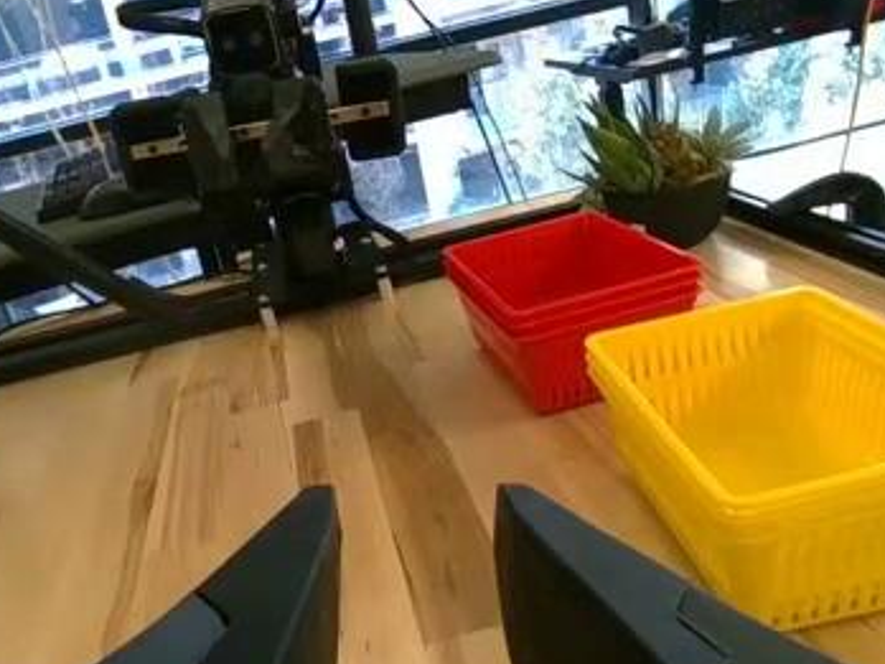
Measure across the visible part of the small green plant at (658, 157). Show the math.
Actual size ≈ 11.1 cm
Opposite edges: (583, 149), (727, 165)
Size in the image = sqrt((727 - 583)^2 + (165 - 149)^2) = 145 px
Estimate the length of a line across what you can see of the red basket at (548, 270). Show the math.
Actual size ≈ 11.9 cm
Opposite edges: (468, 293), (657, 242)
Size in the image = sqrt((657 - 468)^2 + (293 - 242)^2) = 196 px
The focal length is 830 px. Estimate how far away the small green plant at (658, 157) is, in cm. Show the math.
Depth = focal length * actual size / size in the image = 830 * 11.1 / 145 = 63.5 cm
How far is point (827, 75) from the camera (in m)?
3.07
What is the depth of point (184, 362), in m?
0.68
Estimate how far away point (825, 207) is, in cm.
63.9
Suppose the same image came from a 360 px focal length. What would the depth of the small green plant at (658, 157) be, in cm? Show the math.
Depth = focal length * actual size / size in the image = 360 * 11.1 / 145 = 27.6 cm
